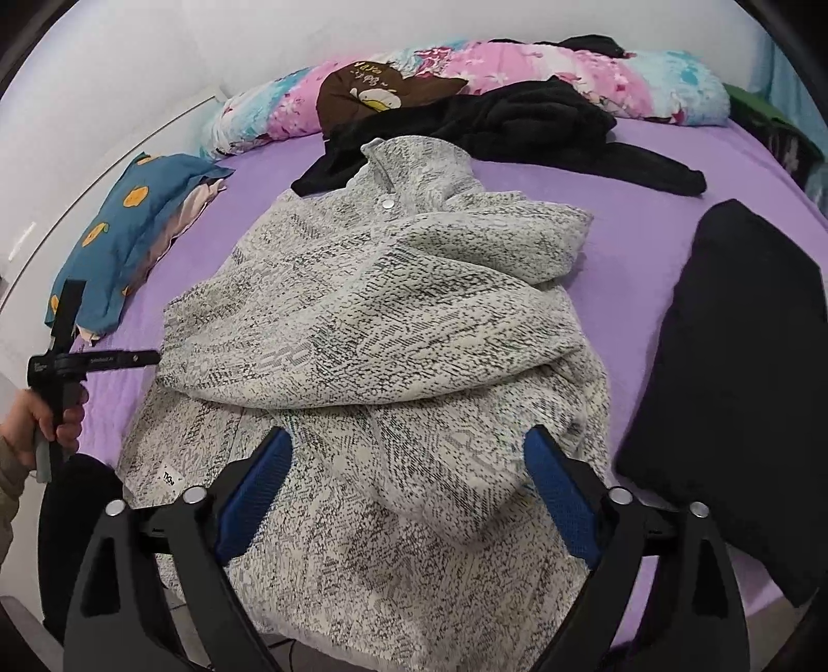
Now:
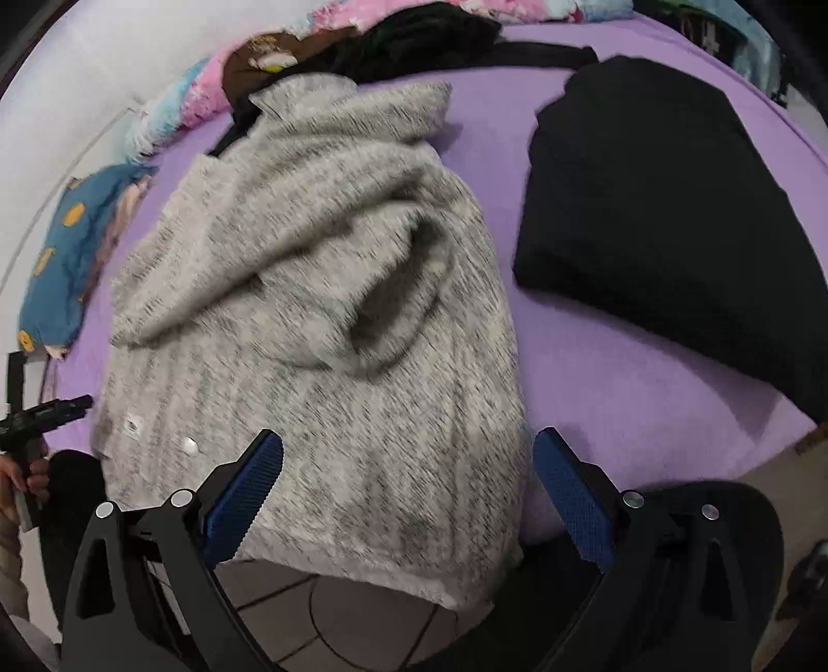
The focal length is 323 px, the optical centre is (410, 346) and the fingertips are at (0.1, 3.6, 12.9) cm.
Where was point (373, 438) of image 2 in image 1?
[459, 593]
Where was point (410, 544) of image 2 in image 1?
[465, 671]
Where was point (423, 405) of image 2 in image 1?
[513, 575]
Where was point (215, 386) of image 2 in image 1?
[287, 494]
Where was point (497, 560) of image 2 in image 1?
out of view
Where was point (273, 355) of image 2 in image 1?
[369, 494]
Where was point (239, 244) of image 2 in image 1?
[355, 373]
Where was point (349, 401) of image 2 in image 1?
[443, 559]
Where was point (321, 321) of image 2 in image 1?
[448, 503]
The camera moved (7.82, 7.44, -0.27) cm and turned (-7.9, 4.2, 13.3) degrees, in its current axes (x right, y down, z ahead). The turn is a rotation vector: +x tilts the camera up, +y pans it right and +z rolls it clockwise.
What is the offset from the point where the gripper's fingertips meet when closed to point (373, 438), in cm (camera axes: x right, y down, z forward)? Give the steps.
In image 1: (459, 593)
Lens distortion: too large to triangulate
Depth ≈ 19.7 cm
Right of the camera ≈ -2.3 cm
Down from the camera ≈ 5.8 cm
Offset = (right, down, depth) - fingertips = (-2.3, 5.8, 19.7) - (0.1, 3.6, 12.9) = (-2.4, 2.2, 6.8) cm
Is that point where the fingertips would close? no
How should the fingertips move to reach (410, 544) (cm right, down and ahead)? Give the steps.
In image 1: (465, 671)
Lens distortion: too large to triangulate
Depth ≈ 16.9 cm
Right of the camera ≈ 0.0 cm
Down from the camera ≈ 12.0 cm
Offset = (right, down, depth) - fingertips = (0.0, 12.0, 16.9) - (0.1, 3.6, 12.9) = (-0.1, 8.4, 4.0) cm
Is that point where the fingertips would close? no
